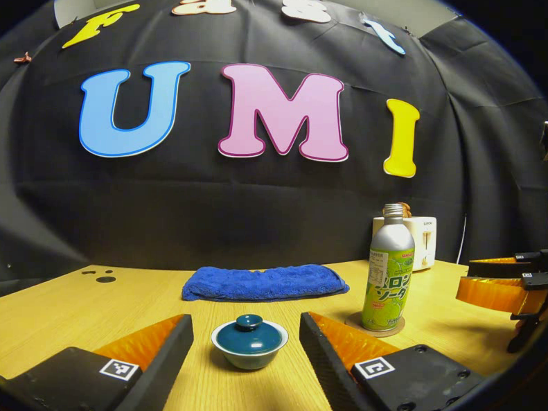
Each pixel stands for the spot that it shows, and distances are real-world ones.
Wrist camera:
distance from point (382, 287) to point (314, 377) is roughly 0.143 m
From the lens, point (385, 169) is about 0.606 m away.
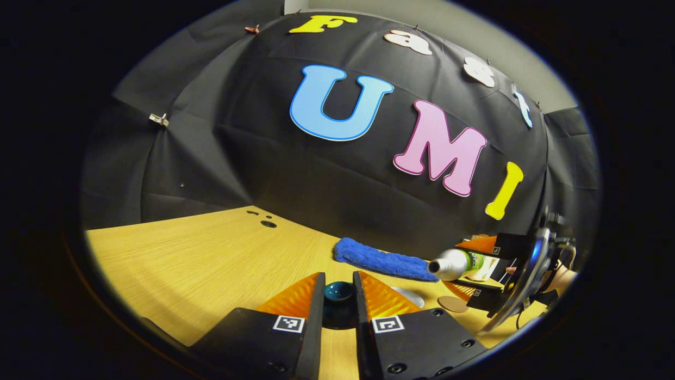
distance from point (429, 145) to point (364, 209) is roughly 0.349 m
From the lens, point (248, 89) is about 0.488 m away.
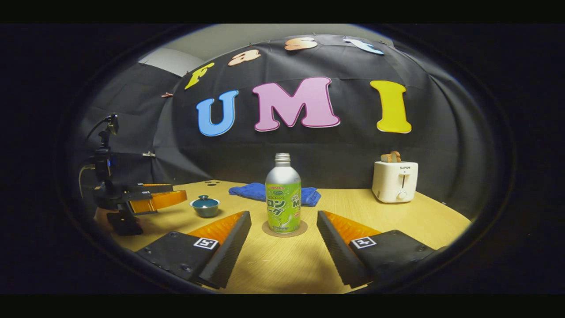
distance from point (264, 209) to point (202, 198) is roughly 0.176 m
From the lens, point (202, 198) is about 0.310 m away.
